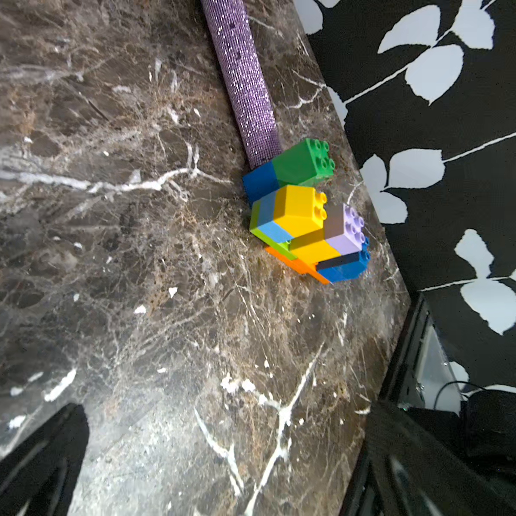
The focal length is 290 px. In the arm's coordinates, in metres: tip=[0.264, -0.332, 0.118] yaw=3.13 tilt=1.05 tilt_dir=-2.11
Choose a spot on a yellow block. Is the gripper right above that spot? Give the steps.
Yellow block: pixel (304, 214)
Going straight down, the gripper lands at: (104, 397)
Error right in the image ≈ 0.122 m
Error up in the image ≈ 0.127 m
Image right, in the arm's axes = (cos(yaw), sin(yaw)) = (cos(3.13), sin(3.13)) = (-1.000, 0.012)
Image up, in the arm's axes = (-sin(yaw), cos(yaw)) = (-0.012, -1.000)
Move = error right × image right + error up × image up = 0.122 × (-1.000, 0.012) + 0.127 × (-0.012, -1.000) = (-0.124, -0.126) m
New position = tip + move = (0.264, -0.332) + (-0.124, -0.126) = (0.140, -0.458) m
Length of the move = √((-0.124)² + (-0.126)²) = 0.177 m
Lined up (within 0.02 m)? 0.177 ≥ 0.02, so no
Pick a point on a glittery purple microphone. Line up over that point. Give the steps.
Glittery purple microphone: pixel (241, 80)
Going straight down, the gripper lands at: (104, 397)
Error right in the image ≈ 0.082 m
Error up in the image ≈ 0.266 m
Image right, in the arm's axes = (cos(yaw), sin(yaw)) = (cos(3.13), sin(3.13)) = (-1.000, 0.012)
Image up, in the arm's axes = (-sin(yaw), cos(yaw)) = (-0.012, -1.000)
Move = error right × image right + error up × image up = 0.082 × (-1.000, 0.012) + 0.266 × (-0.012, -1.000) = (-0.085, -0.265) m
New position = tip + move = (0.264, -0.332) + (-0.085, -0.265) = (0.179, -0.597) m
Length of the move = √((-0.085)² + (-0.265)²) = 0.278 m
Already lined up (within 0.02 m)? 0.278 ≥ 0.02, so no
